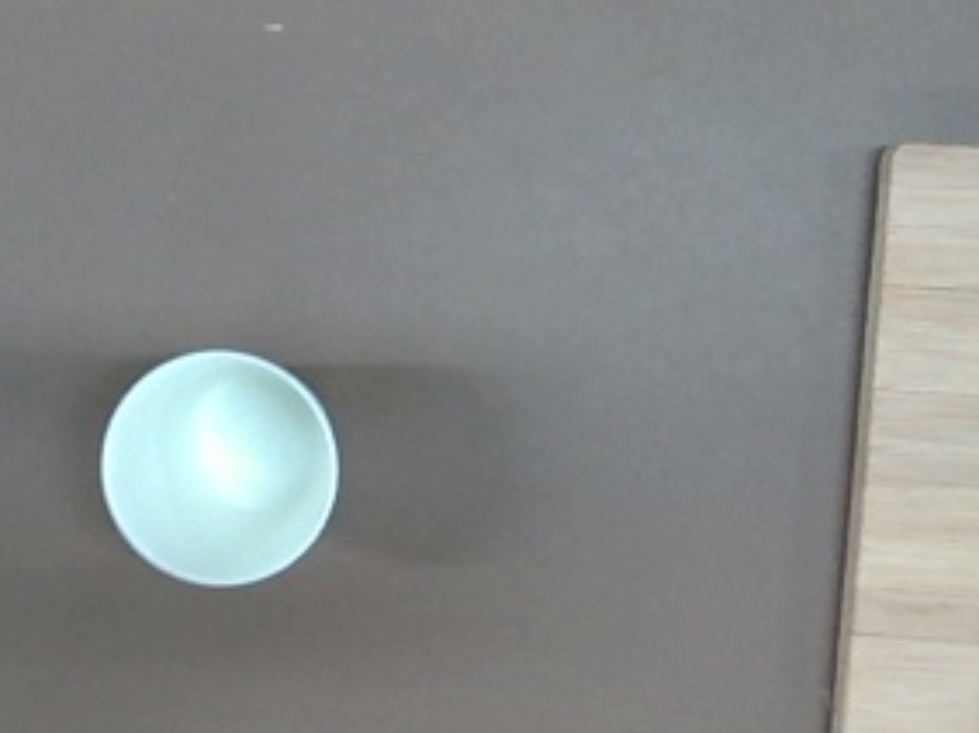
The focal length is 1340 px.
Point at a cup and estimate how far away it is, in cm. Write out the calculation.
Pixel: (223, 458)
Opposite edges: (102, 468), (337, 468)
Apparent size = 337 − 102 = 235 px
Actual size ≈ 7.7 cm
Depth = focal length × actual size / apparent size = 1340 × 7.7 / 235 = 43.9 cm
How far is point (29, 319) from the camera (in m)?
0.508
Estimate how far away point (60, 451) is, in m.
0.513
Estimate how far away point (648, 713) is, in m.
0.522
